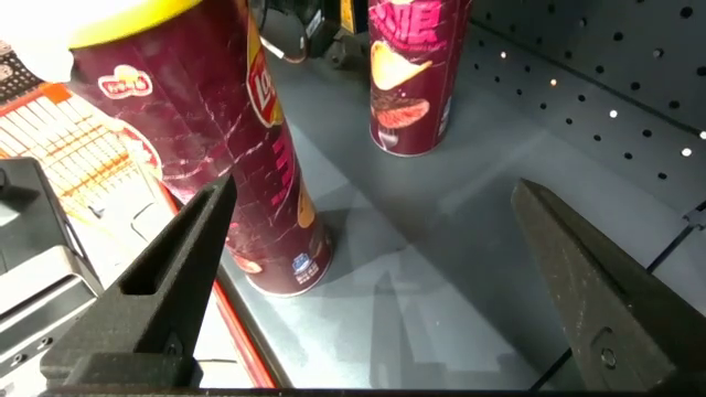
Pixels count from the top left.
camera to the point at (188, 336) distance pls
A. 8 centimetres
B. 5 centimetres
A. 8 centimetres

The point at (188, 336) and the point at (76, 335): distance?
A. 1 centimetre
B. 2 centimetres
B. 2 centimetres

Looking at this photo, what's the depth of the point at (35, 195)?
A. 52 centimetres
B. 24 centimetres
A. 52 centimetres

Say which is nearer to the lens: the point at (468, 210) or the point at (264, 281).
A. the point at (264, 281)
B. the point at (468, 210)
A. the point at (264, 281)

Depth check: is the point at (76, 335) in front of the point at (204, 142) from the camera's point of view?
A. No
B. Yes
B. Yes

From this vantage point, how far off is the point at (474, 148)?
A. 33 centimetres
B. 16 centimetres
A. 33 centimetres

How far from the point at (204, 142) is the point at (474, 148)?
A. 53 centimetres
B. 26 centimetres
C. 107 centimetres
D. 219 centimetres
B. 26 centimetres

